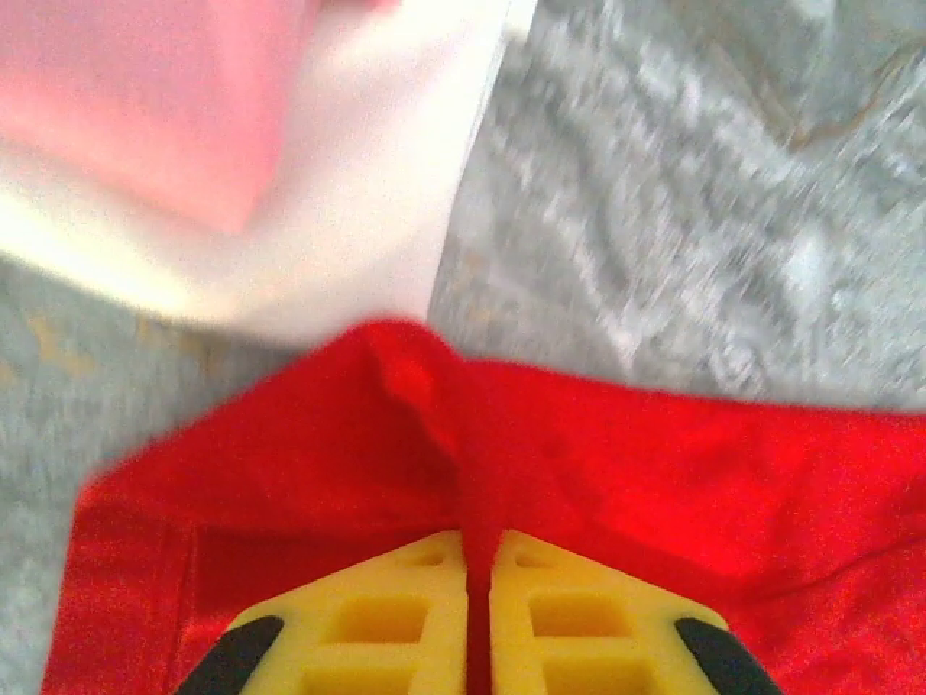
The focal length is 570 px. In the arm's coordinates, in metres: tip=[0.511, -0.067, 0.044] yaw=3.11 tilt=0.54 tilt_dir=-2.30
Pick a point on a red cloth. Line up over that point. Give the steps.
Red cloth: at (779, 517)
Where the gripper would land: (448, 529)
Offset right in the image ~ 0.085 m
Offset up in the image ~ -0.009 m, ignoring height (the point only appears above the landing spot because of the viewpoint)
Image right, in the arm's axes = (cos(yaw), sin(yaw)) = (cos(3.11), sin(3.11)) = (-1.000, 0.032)
Image up, in the arm's axes = (-sin(yaw), cos(yaw)) = (-0.032, -1.000)
Move = offset right * image right + offset up * image up = 0.085 * (-1.000, 0.032) + (-0.009) * (-0.032, -1.000) = (-0.085, 0.012) m
New position = tip + move = (0.511, -0.067) + (-0.085, 0.012) = (0.426, -0.055) m
Length of the move = sqrt((-0.085)**2 + 0.012**2) = 0.086 m
Lined up already (within 0.02 m)? 0.086 >= 0.02, so no
